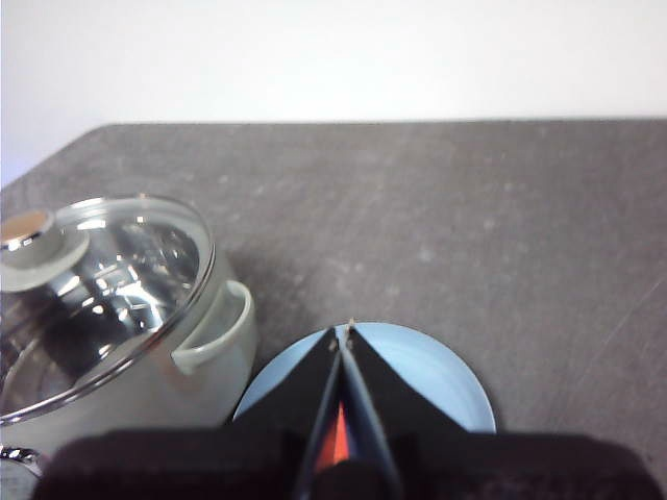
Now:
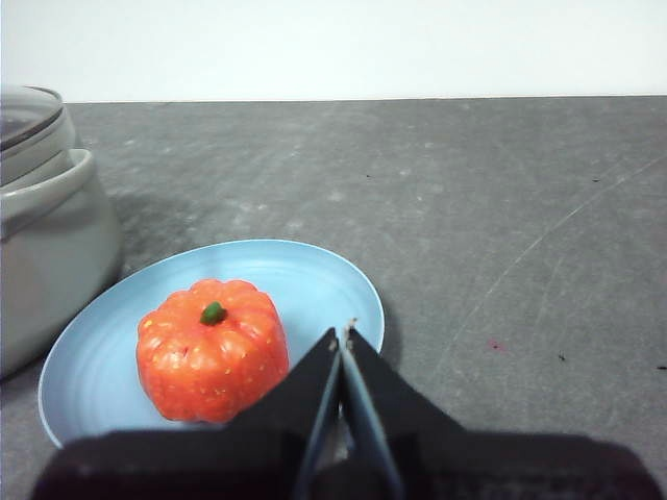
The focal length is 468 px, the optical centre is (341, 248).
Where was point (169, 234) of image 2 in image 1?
[283, 299]
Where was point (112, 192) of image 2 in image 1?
[223, 244]
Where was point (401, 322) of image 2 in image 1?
[504, 413]
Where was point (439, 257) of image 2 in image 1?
[532, 336]
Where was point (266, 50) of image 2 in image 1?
[340, 75]
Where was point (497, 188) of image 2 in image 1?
[582, 248]
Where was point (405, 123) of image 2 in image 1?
[482, 155]
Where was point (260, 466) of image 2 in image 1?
on the gripper
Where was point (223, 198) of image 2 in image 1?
[322, 254]
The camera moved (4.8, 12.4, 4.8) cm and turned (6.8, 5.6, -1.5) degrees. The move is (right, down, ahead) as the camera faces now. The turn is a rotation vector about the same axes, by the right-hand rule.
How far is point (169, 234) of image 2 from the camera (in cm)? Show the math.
Same point in image 1: (283, 299)
Lens distortion: small
Without the rotation = (283, 299) rotated by (-6.8, -5.6, 1.5) degrees = (232, 355)
Shift in y = 355 - 234 = 121 px
Pixels from centre = 355 - 248 = 107 px
Depth = (focal length * move down - pixels from centre * move ahead) / shift = (468 * 12.4 - 107 * 4.8) / 121 = (5803.2 - 513.6) / 121 = 5289.6 / 121 = 43.7 cm
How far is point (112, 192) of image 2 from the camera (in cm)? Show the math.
Same point in image 1: (223, 244)
Lens distortion: small
Without the rotation = (223, 244) rotated by (-6.8, -5.6, 1.5) degrees = (171, 297)
Shift in y = 297 - 192 = 105 px
Pixels from centre = 297 - 248 = 49 px
Depth = (focal length * move down - pixels from centre * move ahead) / shift = (468 * 12.4 - 49 * 4.8) / 105 = (5803.2 - 235.2) / 105 = 5568 / 105 = 53.0 cm
